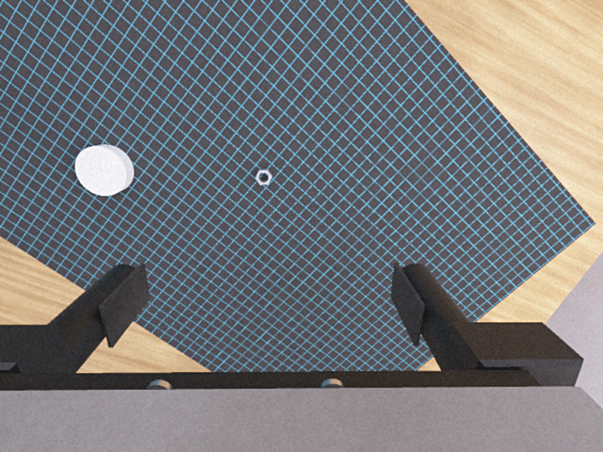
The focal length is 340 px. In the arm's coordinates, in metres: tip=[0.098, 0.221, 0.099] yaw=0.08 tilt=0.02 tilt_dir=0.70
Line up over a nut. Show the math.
Nut: at (264, 182)
Going straight down, the gripper lands at: (283, 180)
Gap right in the picture ~ -0.016 m
Gap up in the picture ~ -0.001 m
Picture right, in the arm's axes = (cos(yaw), sin(yaw)) = (cos(0.08), sin(0.08)) = (0.997, 0.080)
Picture up, in the arm's axes = (-sin(yaw), cos(yaw)) = (-0.080, 0.997)
Move = gap right * picture right + gap up * picture up = -0.016 * (0.997, 0.080) + (-0.001) * (-0.080, 0.997) = (-0.016, -0.002) m
New position = tip + move = (0.098, 0.221) + (-0.016, -0.002) = (0.082, 0.219) m
Distance to move = sqrt((-0.016)**2 + (-0.002)**2) = 0.016 m
Already lined up (within 0.02 m)? 0.016 < 0.02, so yes
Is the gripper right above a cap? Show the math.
Cap: at (104, 169)
Going straight down, the gripper lands at: (283, 180)
Gap right in the picture ~ -0.152 m
Gap up in the picture ~ 0.012 m
Picture right, in the arm's axes = (cos(yaw), sin(yaw)) = (cos(0.08), sin(0.08)) = (0.997, 0.080)
Picture up, in the arm's axes = (-sin(yaw), cos(yaw)) = (-0.080, 0.997)
Move = gap right * picture right + gap up * picture up = -0.152 * (0.997, 0.080) + 0.012 * (-0.080, 0.997) = (-0.153, 0.000) m
New position = tip + move = (0.098, 0.221) + (-0.153, 0.000) = (-0.055, 0.221) m
Distance to move = sqrt((-0.153)**2 + 0.000**2) = 0.153 m
Lined up (within 0.02 m)? 0.153 >= 0.02, so no
